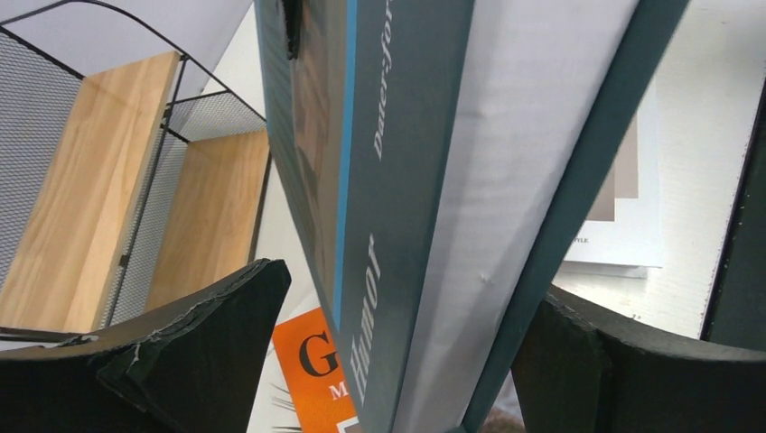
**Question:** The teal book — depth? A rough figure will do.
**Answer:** Depth: 6 centimeters.

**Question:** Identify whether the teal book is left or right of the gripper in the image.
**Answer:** The answer is right.

